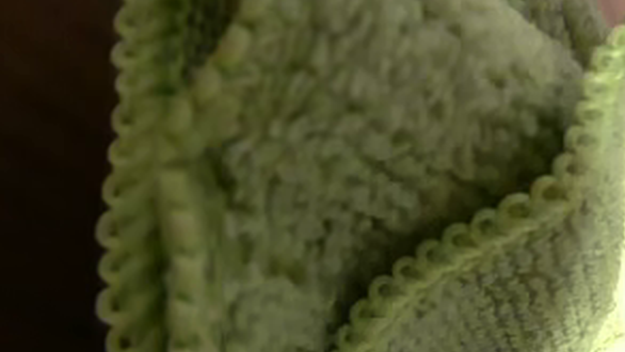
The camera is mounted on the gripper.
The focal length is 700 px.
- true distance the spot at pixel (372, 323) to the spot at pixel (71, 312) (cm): 2.9
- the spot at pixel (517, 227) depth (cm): 6.0
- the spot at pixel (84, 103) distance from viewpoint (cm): 6.6
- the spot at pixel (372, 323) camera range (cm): 5.9
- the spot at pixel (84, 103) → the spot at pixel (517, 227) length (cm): 4.1
